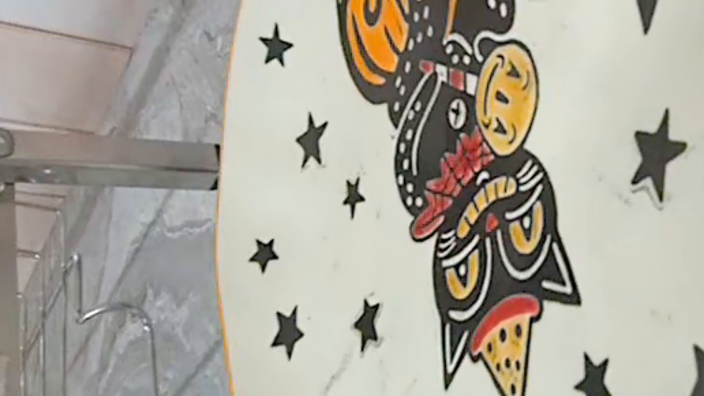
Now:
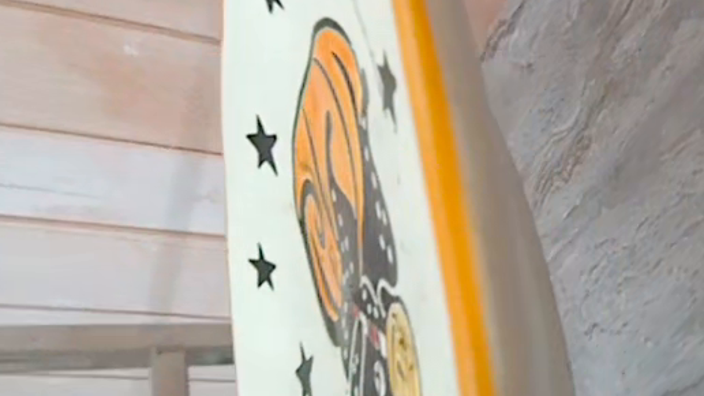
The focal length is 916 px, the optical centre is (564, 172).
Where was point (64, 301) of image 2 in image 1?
out of view
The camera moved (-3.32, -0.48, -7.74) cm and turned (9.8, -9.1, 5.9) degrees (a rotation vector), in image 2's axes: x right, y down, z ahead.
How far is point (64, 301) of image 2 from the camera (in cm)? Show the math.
In image 1: out of view, so can't triangulate
Depth by eye: about 55.1 cm
